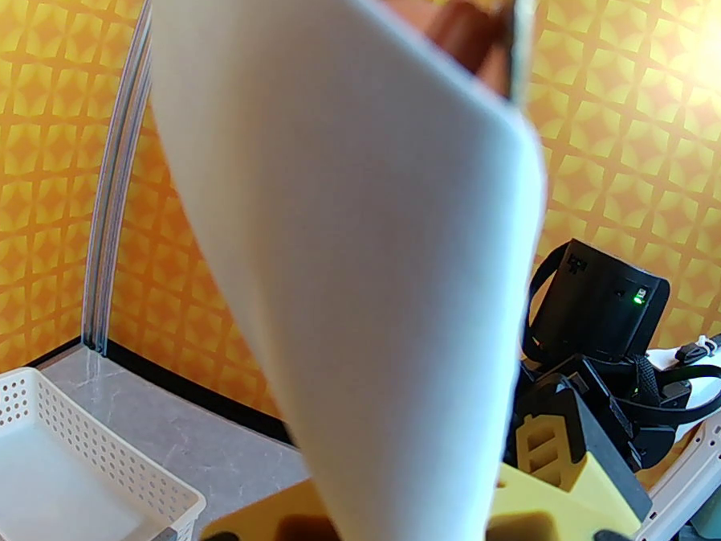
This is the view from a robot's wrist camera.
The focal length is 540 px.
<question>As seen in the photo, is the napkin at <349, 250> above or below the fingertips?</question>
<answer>Above.</answer>
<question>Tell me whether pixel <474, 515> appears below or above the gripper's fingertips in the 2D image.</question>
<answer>Below.</answer>
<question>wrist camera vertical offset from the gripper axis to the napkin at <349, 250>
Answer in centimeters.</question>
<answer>5.8 cm up.</answer>
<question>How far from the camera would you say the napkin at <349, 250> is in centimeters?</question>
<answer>4.4 cm.</answer>
